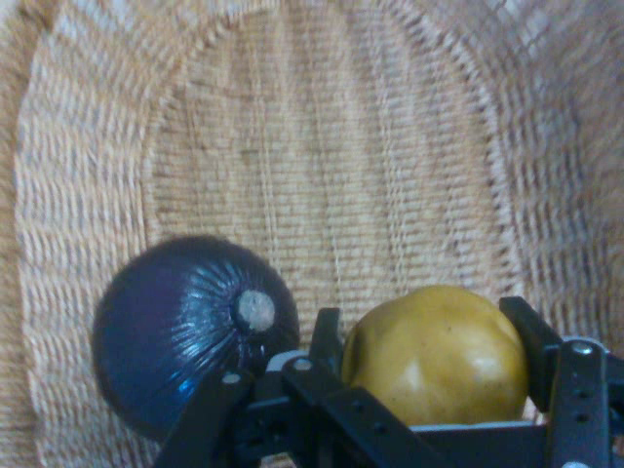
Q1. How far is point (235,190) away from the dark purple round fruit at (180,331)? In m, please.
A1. 0.103

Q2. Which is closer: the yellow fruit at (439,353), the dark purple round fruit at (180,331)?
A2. yellow fruit

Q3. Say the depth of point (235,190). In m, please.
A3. 0.284

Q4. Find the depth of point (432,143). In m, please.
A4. 0.279

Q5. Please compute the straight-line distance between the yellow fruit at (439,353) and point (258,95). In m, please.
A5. 0.181

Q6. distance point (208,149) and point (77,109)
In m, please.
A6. 0.061

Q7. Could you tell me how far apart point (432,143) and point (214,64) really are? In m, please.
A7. 0.114

